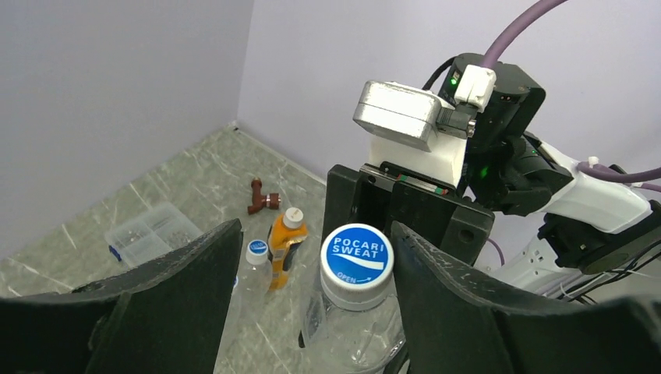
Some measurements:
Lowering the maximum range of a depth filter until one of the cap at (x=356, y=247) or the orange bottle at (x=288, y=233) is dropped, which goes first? the orange bottle
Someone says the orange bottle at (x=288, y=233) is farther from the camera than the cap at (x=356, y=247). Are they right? yes
